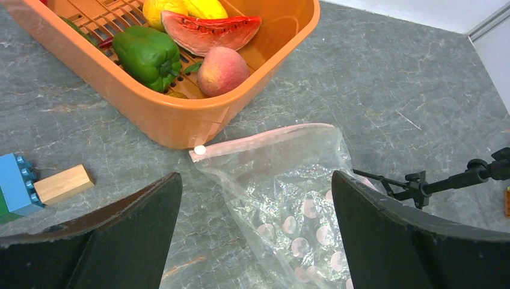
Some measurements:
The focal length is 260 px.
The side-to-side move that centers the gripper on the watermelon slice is eight centimetres left.
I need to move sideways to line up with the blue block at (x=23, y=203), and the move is twenty-four centimetres left.
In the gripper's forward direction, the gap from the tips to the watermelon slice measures twenty-nine centimetres.
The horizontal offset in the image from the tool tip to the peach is four centimetres left.
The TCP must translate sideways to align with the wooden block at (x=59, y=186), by twenty-two centimetres left.
